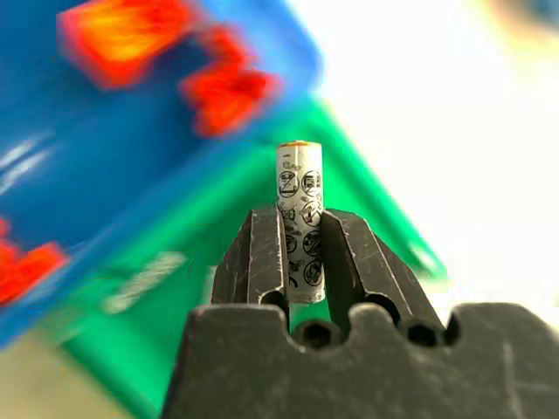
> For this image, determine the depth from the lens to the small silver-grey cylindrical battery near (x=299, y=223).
Estimated at 10.3 centimetres.
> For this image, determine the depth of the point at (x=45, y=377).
Estimated at 17.3 centimetres.
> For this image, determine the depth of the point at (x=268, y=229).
Estimated at 8.4 centimetres.
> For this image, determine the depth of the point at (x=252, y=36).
Estimated at 18.4 centimetres.
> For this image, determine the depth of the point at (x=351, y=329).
Estimated at 5.5 centimetres.
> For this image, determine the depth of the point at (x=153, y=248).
Estimated at 16.2 centimetres.
